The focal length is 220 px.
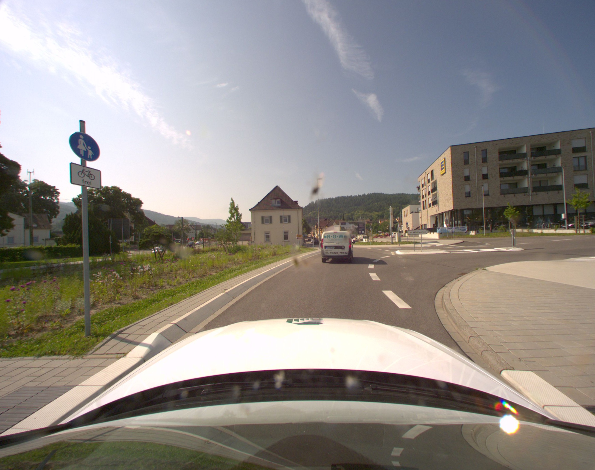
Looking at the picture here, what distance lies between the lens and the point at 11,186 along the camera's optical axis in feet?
82.4

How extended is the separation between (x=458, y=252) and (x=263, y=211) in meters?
39.6

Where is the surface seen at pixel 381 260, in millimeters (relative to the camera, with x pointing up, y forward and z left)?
(-1643, 13800, -4931)

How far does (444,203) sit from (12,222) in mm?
68495

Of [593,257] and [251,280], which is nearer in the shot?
[251,280]

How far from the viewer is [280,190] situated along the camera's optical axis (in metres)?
53.8

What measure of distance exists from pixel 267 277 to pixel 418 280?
528cm

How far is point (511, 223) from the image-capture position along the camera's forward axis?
3332cm

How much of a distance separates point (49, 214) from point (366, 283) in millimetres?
104978

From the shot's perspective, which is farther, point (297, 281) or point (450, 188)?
point (450, 188)

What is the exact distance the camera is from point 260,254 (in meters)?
16.9

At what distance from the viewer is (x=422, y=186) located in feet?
208

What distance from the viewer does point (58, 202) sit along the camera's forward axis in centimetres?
7310

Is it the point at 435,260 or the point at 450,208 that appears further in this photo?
the point at 450,208

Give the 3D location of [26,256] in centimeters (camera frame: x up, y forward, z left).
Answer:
(-289, 2817, 3481)

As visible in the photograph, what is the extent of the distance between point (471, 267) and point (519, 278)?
377cm

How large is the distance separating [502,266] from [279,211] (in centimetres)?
4392

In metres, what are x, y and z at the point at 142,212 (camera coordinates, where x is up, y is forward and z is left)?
(6.64, 70.91, 50.82)

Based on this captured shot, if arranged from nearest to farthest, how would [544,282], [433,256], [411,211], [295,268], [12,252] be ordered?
[544,282] < [295,268] < [433,256] < [12,252] < [411,211]

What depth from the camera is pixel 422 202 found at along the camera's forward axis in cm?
6390

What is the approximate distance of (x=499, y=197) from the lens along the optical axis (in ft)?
133

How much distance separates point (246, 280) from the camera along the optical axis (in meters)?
7.02

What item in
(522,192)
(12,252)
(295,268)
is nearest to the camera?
(295,268)
